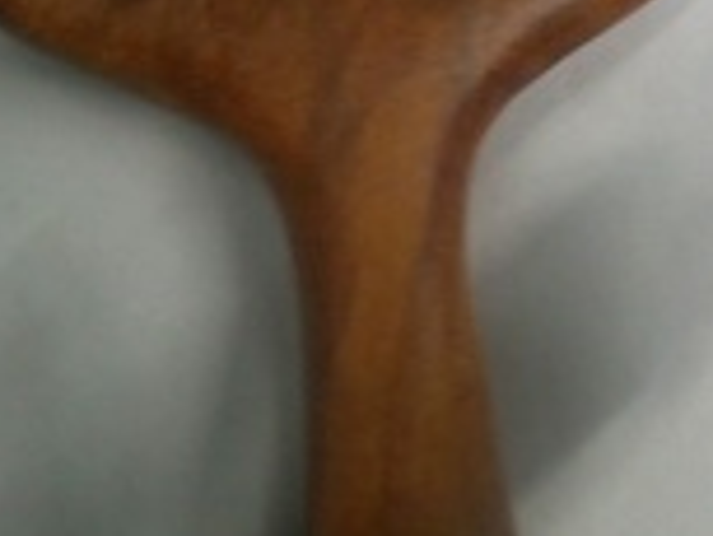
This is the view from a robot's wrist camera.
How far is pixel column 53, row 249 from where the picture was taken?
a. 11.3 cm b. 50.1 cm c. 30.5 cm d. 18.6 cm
a. 11.3 cm
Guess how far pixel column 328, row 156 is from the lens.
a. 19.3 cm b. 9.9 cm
b. 9.9 cm
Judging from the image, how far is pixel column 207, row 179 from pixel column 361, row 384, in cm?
3.1 cm
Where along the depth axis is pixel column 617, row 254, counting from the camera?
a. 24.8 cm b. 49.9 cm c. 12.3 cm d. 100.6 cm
c. 12.3 cm
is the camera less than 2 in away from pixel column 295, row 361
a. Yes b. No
b. No
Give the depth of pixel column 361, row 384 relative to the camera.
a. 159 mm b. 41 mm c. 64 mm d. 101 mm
d. 101 mm
